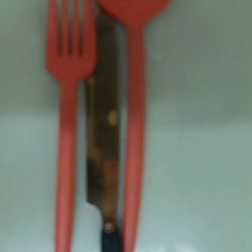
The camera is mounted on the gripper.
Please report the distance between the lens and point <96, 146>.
I'd say 155 mm.
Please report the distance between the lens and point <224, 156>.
I'd say 166 mm.
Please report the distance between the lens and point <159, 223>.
I'd say 167 mm.
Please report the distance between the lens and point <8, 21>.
I'd say 145 mm.
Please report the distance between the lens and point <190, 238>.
I'd say 170 mm.
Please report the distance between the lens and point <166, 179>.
I'd say 164 mm.
